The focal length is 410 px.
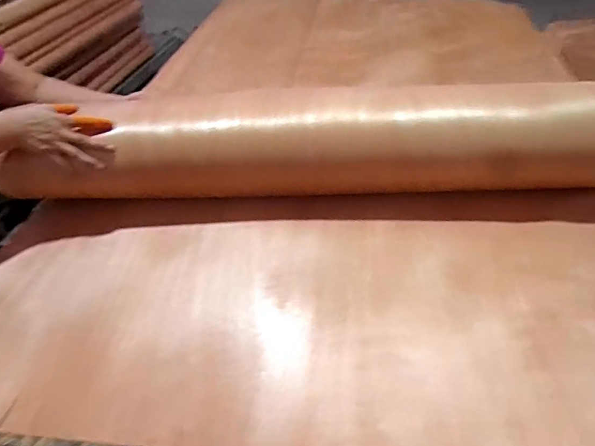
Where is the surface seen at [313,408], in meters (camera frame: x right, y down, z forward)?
(0.024, 0.264, 0.578)

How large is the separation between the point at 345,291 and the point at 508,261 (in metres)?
0.319

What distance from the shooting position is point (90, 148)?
791mm

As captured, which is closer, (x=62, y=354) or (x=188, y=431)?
(x=188, y=431)

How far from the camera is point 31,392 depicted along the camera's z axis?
635 millimetres

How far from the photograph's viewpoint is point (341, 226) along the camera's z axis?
33.20 inches

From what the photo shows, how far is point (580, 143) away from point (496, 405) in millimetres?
534

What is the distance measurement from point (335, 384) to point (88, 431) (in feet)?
1.170

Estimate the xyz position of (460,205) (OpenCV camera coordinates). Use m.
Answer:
(0.412, -0.045, 0.991)

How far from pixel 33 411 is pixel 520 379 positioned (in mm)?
717

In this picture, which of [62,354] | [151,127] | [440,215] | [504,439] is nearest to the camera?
[504,439]

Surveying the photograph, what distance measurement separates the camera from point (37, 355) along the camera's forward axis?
675 mm

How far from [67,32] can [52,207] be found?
1.657 metres

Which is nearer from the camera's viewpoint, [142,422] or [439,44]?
[142,422]

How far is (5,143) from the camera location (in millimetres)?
873

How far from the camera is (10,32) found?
180.2cm

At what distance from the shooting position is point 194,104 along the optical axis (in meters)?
0.868

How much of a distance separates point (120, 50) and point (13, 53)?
625 mm

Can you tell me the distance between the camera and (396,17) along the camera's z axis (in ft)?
5.185

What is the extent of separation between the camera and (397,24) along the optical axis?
5.059 feet

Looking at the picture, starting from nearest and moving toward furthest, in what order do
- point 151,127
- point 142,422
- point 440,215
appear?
point 142,422, point 151,127, point 440,215

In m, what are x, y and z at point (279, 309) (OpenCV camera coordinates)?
(-0.029, 0.146, 0.689)
